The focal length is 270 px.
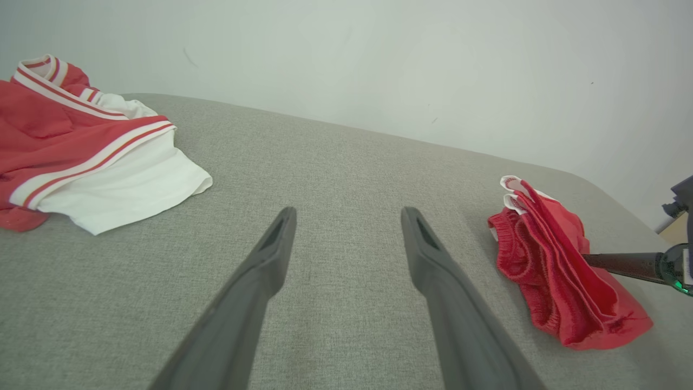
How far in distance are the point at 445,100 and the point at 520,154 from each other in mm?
312

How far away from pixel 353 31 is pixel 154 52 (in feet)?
1.311

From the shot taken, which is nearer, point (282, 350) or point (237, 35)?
point (282, 350)

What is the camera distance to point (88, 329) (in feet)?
0.504

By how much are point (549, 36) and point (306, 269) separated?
0.727 meters

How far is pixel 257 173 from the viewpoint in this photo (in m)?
0.287

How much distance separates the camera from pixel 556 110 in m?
0.678

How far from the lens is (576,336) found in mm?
202

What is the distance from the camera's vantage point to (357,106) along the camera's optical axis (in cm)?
62.1

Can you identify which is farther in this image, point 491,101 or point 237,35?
point 491,101

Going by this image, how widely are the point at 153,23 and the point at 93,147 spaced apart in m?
0.394

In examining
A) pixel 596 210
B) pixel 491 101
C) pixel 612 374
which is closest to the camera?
pixel 612 374

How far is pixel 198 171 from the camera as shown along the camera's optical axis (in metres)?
0.258

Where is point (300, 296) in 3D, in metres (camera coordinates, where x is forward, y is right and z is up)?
(0.198, -0.032, -0.082)

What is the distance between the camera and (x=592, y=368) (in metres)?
0.214

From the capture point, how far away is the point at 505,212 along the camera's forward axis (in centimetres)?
26.8

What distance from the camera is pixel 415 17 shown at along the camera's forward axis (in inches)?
20.58

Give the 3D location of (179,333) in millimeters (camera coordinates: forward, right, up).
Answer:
(164, -103, -93)

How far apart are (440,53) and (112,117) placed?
1.924 ft

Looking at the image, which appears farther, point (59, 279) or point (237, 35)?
point (237, 35)

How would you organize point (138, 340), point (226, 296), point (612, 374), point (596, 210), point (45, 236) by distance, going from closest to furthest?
point (226, 296)
point (138, 340)
point (45, 236)
point (612, 374)
point (596, 210)

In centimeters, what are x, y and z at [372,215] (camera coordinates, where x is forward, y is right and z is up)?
(27.6, 3.0, -3.0)

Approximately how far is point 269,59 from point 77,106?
0.359 m
